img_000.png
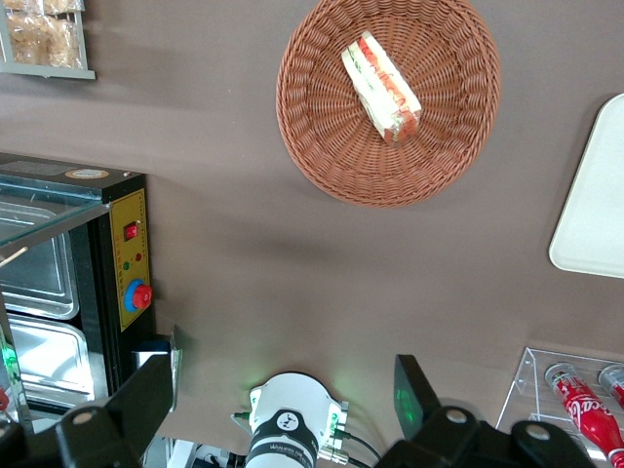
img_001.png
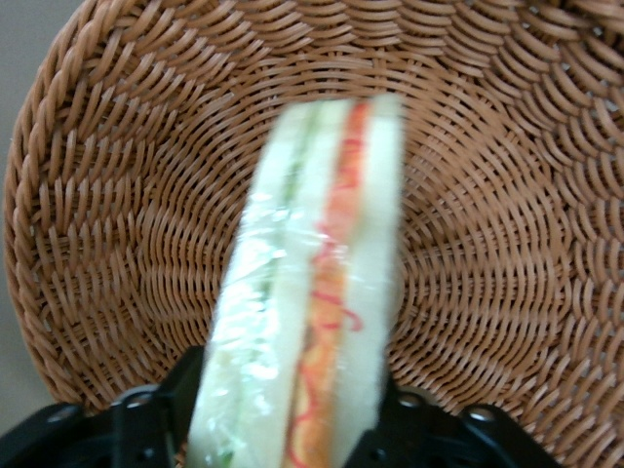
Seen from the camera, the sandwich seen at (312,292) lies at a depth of 12 centimeters.
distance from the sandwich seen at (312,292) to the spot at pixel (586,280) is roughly 13 centimeters
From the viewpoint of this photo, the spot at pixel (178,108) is 18 centimeters away.
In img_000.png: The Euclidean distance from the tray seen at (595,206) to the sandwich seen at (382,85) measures 38 centimeters.
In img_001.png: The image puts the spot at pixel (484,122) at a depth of 17 centimeters.
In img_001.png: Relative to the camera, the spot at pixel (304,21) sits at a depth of 15 centimeters.
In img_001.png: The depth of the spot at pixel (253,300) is 13 centimeters.
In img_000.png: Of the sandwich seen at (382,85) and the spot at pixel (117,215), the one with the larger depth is the spot at pixel (117,215).
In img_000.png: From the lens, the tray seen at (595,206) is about 57 centimeters away.
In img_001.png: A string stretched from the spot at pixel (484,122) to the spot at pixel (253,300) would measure 13 centimeters.
